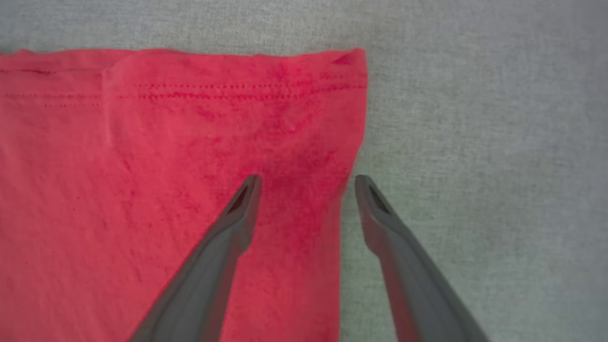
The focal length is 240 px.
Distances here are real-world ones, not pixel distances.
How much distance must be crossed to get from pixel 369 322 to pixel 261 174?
10.7cm

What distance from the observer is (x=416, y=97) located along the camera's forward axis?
5.40 inches

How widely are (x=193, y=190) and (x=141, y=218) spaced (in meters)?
0.035

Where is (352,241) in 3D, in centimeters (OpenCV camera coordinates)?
(2.7, 3.9, 13.3)

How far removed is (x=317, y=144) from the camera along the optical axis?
0.133 m

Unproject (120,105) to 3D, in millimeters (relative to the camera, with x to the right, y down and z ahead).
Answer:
(-95, -34, 120)

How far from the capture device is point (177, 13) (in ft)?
0.435

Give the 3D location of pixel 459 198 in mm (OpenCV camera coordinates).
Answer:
(90, 16, 135)

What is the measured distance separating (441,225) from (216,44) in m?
0.164

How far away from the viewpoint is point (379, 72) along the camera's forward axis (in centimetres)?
13.7

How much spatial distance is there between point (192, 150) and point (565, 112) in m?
0.221

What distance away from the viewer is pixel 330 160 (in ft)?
0.447

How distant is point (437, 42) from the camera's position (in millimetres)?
137

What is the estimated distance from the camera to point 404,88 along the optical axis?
0.137 metres

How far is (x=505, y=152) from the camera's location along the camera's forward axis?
0.135 metres

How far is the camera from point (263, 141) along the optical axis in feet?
0.440

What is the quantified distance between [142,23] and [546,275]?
28.8cm

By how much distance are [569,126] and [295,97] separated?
0.164 meters
